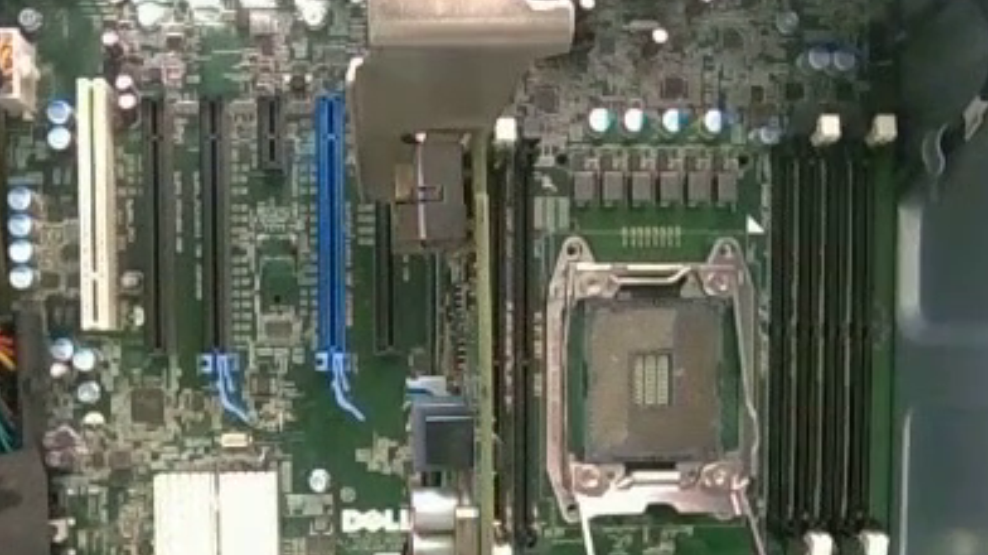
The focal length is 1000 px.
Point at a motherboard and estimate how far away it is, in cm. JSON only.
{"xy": [691, 167], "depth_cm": 35.8}
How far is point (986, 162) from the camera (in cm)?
31.5
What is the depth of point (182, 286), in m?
0.355
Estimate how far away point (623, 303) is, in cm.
35.8
